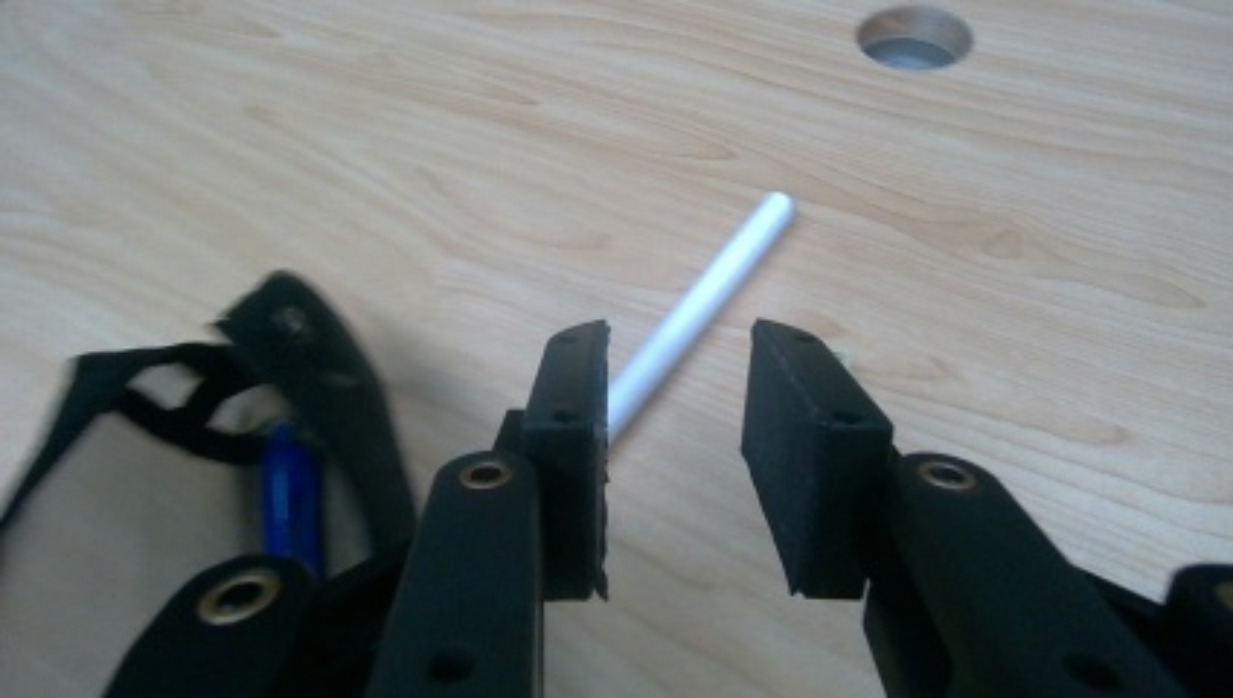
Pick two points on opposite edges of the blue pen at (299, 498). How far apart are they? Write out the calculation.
True size ~ 1.7 cm
Endpoints: (263, 500), (321, 498)
Size in the image = sqrt((321 - 263)**2 + (500 - 498)**2) = 58 px
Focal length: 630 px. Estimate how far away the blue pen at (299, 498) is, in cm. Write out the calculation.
Distance = focal length * true size / size in the image = 630 * 1.7 / 58 = 18.5 cm
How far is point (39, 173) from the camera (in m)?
0.313
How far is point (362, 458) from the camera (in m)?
0.143
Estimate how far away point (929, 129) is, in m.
0.255
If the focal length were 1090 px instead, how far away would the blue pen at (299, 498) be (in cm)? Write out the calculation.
Distance = focal length * true size / size in the image = 1090 * 1.7 / 58 = 31.9 cm
